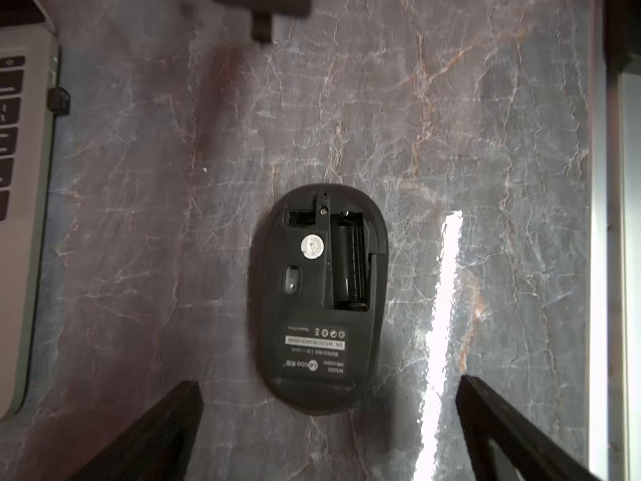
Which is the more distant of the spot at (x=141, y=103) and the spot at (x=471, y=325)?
spot at (x=141, y=103)
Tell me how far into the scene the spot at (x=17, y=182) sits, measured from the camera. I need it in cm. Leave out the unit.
15.4
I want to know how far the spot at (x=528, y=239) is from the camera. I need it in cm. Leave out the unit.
14.7
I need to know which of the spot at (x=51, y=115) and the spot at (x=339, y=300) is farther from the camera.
spot at (x=51, y=115)
